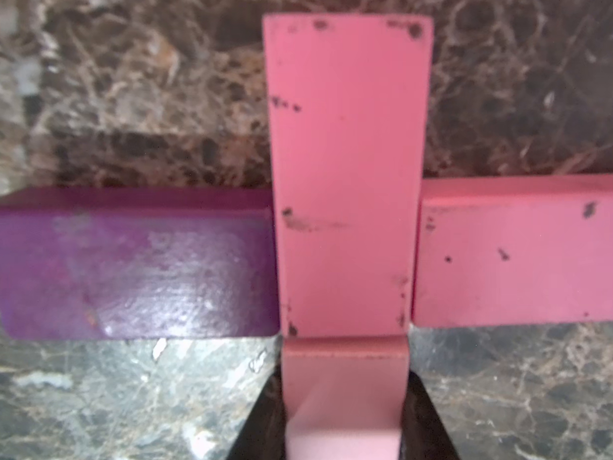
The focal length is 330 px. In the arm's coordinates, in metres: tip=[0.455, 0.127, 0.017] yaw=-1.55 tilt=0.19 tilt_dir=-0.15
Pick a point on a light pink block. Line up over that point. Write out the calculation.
Light pink block: pixel (343, 427)
Spot straight below the gripper: (340, 387)
Error right in the image ~ 0.001 m
Error up in the image ~ 0.001 m
Image right, in the arm's axes = (cos(yaw), sin(yaw)) = (cos(-1.55), sin(-1.55)) = (0.021, -1.000)
Image up, in the arm's axes = (-sin(yaw), cos(yaw)) = (1.000, 0.021)
Move = error right * image right + error up * image up = 0.001 * (0.021, -1.000) + 0.001 * (1.000, 0.021) = (0.001, -0.001) m
Goal = tip + move = (0.455, 0.127) + (0.001, -0.001) = (0.456, 0.126) m
Distance to move = sqrt(0.001**2 + (-0.001)**2) = 0.001 m
Lined up to begin with (within 0.02 m)? 0.001 < 0.02, so yes
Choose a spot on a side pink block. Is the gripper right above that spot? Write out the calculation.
Side pink block: pixel (557, 252)
Spot straight below the gripper: (340, 387)
Error right in the image ~ 0.046 m
Error up in the image ~ 0.045 m
Image right, in the arm's axes = (cos(yaw), sin(yaw)) = (cos(-1.55), sin(-1.55)) = (0.021, -1.000)
Image up, in the arm's axes = (-sin(yaw), cos(yaw)) = (1.000, 0.021)
Move = error right * image right + error up * image up = 0.046 * (0.021, -1.000) + 0.045 * (1.000, 0.021) = (0.046, -0.045) m
Goal = tip + move = (0.455, 0.127) + (0.046, -0.045) = (0.501, 0.082) m
Distance to move = sqrt(0.046**2 + (-0.045)**2) = 0.064 m
Lined up (within 0.02 m)? 0.064 >= 0.02, so no
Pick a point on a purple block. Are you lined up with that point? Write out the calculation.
Purple block: pixel (125, 262)
Spot straight below the gripper: (340, 387)
Error right in the image ~ -0.044 m
Error up in the image ~ 0.043 m
Image right, in the arm's axes = (cos(yaw), sin(yaw)) = (cos(-1.55), sin(-1.55)) = (0.021, -1.000)
Image up, in the arm's axes = (-sin(yaw), cos(yaw)) = (1.000, 0.021)
Move = error right * image right + error up * image up = -0.044 * (0.021, -1.000) + 0.043 * (1.000, 0.021) = (0.042, 0.045) m
Goal = tip + move = (0.455, 0.127) + (0.042, 0.045) = (0.497, 0.172) m
Distance to move = sqrt(0.042**2 + 0.045**2) = 0.062 m
Lined up (within 0.02 m)? 0.062 >= 0.02, so no
